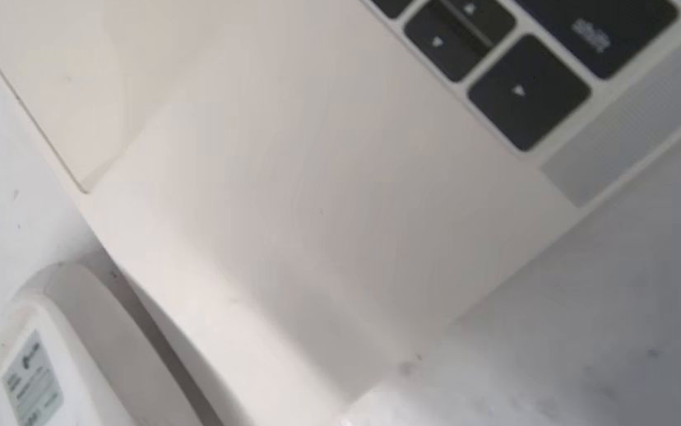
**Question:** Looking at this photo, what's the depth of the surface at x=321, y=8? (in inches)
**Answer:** Approximately 5.3 in.

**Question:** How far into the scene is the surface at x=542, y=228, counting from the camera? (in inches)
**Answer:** Approximately 5.1 in.

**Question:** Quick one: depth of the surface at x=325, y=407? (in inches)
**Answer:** Approximately 5.8 in.

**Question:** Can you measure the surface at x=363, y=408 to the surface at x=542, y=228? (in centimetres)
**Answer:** Approximately 5.8 cm.

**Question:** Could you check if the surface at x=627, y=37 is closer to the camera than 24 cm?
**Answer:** Yes.

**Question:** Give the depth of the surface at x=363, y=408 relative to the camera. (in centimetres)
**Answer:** Approximately 14.4 cm.

